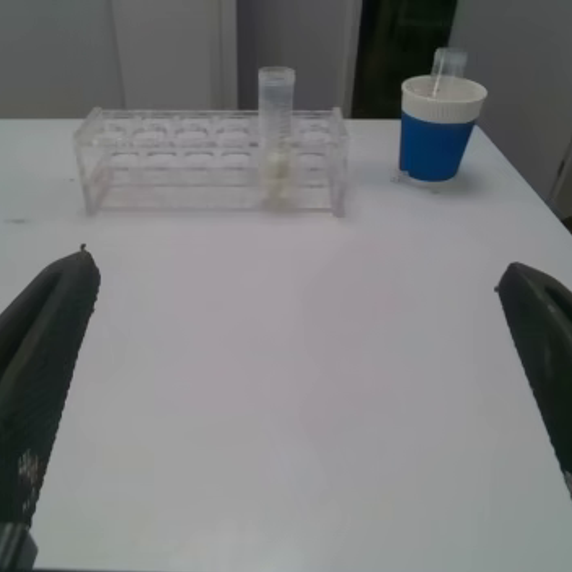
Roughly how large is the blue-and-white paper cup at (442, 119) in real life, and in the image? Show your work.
True size ≈ 9.6 cm
Endpoints: (441, 181), (444, 79)
Apparent size = √((444 - 441)² + (181 - 79)²) = 102 px
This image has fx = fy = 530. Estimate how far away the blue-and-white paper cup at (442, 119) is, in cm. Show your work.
Depth = focal length × true size / apparent size = 530 × 9.6 / 102 = 49.9 cm
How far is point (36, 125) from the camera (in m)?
0.663
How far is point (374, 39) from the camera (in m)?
2.503
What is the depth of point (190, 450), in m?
0.290
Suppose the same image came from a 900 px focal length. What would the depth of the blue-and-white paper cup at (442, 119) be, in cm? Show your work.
Depth = focal length × true size / apparent size = 900 × 9.6 / 102 = 84.7 cm
